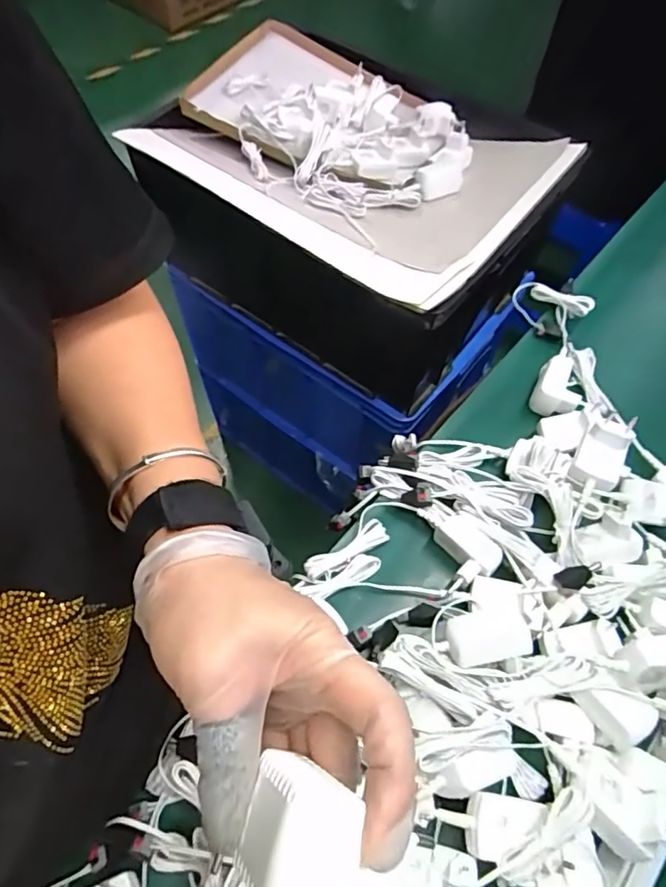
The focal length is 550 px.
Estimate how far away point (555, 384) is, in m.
0.569
